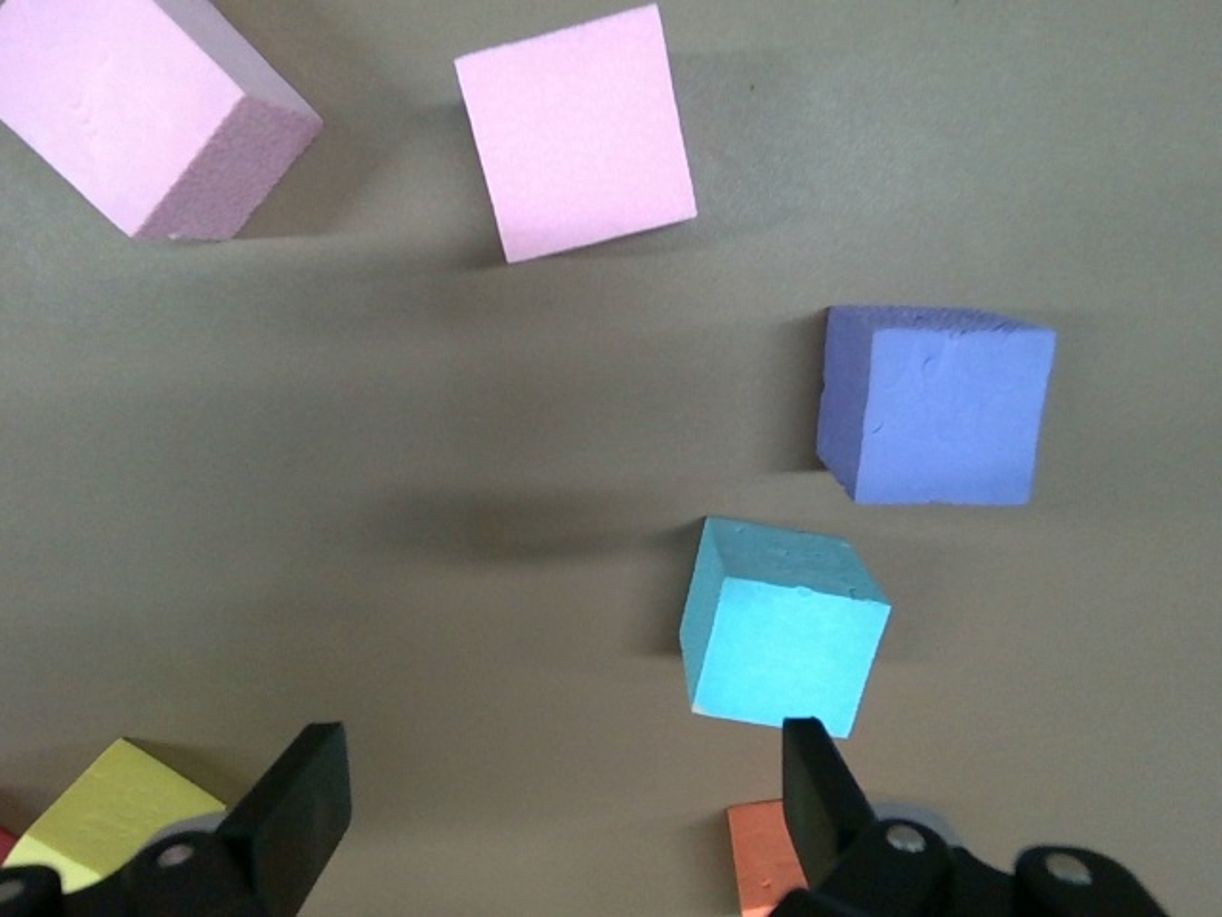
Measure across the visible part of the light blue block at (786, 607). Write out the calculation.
Physical size ≈ 7.8 cm
Edge pixels: (766, 725), (800, 531)
Size in the image = √((800 - 766)² + (725 - 531)²) = 197 px
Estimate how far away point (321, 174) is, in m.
0.28
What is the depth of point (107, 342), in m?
0.30
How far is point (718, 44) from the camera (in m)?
0.26
